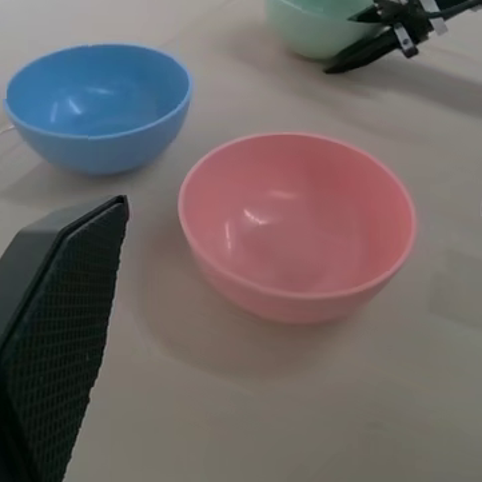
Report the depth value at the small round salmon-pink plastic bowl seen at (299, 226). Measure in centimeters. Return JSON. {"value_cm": 34.4}
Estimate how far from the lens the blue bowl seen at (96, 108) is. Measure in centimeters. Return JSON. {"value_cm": 42.1}
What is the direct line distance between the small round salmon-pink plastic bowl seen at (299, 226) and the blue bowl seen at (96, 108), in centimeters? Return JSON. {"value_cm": 19.4}
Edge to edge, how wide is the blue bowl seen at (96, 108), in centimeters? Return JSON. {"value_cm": 12.1}
